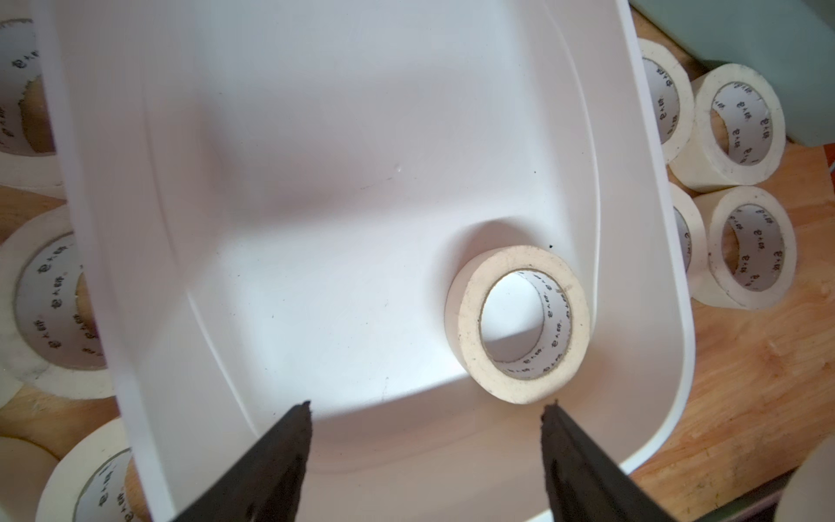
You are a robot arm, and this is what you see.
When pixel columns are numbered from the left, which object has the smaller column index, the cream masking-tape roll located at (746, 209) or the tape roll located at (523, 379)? The tape roll
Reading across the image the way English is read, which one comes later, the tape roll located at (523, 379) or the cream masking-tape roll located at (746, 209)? The cream masking-tape roll
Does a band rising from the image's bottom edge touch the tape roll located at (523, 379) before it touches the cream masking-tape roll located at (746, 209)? Yes
